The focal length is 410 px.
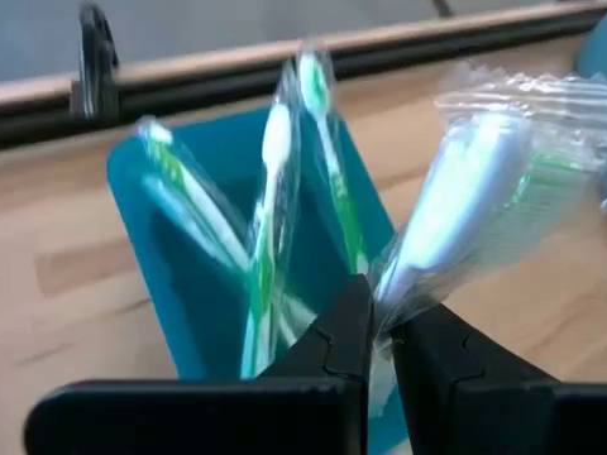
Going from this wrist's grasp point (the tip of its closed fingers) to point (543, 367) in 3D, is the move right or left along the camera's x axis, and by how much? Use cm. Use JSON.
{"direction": "right", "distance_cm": 15.7}

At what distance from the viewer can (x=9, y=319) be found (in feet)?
0.752

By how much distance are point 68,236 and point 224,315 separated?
0.111 metres

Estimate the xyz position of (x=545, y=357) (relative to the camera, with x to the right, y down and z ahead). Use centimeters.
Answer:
(18.1, 9.7, 28.9)

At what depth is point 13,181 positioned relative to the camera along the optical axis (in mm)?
252

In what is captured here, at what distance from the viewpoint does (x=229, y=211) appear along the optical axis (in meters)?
0.209

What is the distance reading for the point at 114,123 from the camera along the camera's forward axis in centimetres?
27.0

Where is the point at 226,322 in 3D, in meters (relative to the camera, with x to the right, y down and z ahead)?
(-0.038, 0.048, 0.208)

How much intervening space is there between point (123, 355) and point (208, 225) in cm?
9.2

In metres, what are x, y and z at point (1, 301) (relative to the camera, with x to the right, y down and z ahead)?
(-0.160, 0.040, 0.231)

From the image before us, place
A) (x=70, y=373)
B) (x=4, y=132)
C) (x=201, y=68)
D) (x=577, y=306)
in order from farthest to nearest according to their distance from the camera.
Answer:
(x=577, y=306), (x=201, y=68), (x=4, y=132), (x=70, y=373)

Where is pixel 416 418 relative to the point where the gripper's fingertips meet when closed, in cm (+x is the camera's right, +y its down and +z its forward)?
(0.0, 1.5, -3.6)

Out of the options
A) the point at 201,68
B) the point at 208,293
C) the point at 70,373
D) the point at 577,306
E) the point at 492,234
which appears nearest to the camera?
the point at 492,234

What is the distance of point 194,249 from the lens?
0.682ft

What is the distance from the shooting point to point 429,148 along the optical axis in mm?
326

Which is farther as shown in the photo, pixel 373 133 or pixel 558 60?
pixel 558 60

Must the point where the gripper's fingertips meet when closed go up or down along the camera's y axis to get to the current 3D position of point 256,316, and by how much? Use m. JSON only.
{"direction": "down", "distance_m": 0.025}

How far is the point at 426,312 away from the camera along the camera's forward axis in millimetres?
80

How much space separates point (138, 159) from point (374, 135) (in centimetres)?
18.2

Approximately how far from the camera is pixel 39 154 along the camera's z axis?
26.0 centimetres

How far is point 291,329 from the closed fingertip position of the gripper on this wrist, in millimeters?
117

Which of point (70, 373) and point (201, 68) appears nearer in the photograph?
point (70, 373)

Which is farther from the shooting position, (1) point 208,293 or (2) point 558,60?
(2) point 558,60

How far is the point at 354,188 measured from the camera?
0.237 metres

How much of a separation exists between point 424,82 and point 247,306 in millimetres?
252

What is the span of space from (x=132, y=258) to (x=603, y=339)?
0.353 m

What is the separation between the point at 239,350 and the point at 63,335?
0.328 ft
